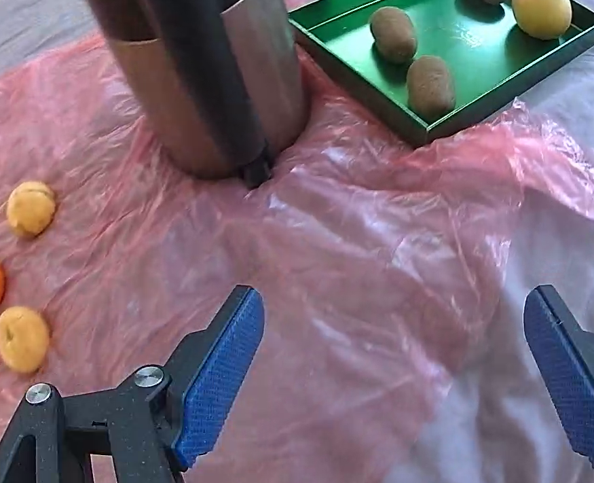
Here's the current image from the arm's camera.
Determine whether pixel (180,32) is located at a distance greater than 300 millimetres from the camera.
no
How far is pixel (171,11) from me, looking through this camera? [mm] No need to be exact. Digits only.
149
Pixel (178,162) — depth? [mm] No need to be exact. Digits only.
346
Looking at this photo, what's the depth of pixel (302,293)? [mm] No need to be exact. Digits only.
266
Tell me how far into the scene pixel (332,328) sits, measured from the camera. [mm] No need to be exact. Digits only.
252
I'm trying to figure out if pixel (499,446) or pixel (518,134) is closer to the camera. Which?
pixel (499,446)
